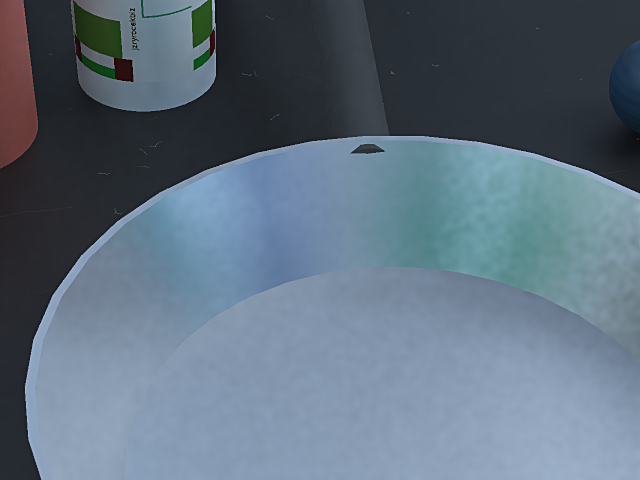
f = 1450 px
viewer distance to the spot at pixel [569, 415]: 48.5 centimeters
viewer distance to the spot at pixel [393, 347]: 50.8 centimeters
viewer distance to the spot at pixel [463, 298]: 52.9 centimeters
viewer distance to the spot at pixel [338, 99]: 55.2 centimeters
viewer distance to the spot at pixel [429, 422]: 48.1 centimeters
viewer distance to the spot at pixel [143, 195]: 57.8 centimeters
